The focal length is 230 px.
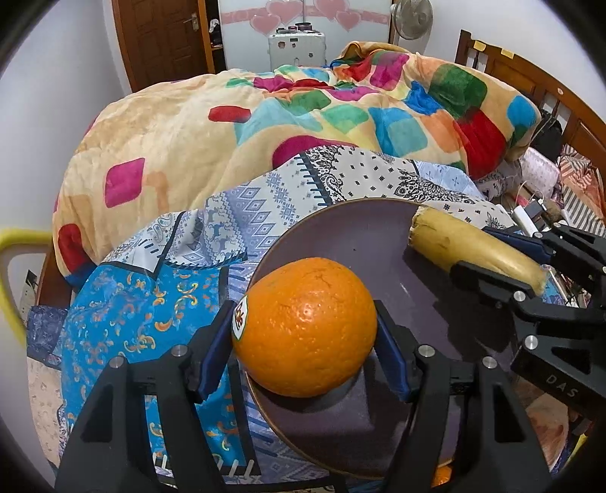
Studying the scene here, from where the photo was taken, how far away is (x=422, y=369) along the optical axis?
0.065m

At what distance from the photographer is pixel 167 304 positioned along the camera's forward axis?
14.6 centimetres

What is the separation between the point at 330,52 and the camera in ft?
4.357

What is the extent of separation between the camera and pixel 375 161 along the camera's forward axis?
29.0 cm

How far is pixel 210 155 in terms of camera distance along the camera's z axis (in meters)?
0.320

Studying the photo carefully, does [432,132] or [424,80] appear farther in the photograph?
[424,80]

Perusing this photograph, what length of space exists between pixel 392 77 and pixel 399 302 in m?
0.709

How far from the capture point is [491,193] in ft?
1.467

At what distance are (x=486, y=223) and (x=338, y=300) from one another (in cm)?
19.4

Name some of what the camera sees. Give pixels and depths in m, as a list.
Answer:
- brown plate [341, 235]: 0.170 m
- orange [305, 325]: 0.076 m

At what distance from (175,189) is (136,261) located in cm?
12.5

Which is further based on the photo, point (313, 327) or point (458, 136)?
point (458, 136)

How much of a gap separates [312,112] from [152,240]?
35.7 centimetres

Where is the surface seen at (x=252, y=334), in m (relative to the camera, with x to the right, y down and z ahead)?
(-0.019, 0.033, 0.080)

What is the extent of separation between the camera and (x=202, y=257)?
0.281 metres

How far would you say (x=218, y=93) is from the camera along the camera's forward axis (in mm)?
465

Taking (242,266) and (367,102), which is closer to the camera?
(242,266)

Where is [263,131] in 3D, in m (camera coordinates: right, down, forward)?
(-0.056, -0.155, 0.291)
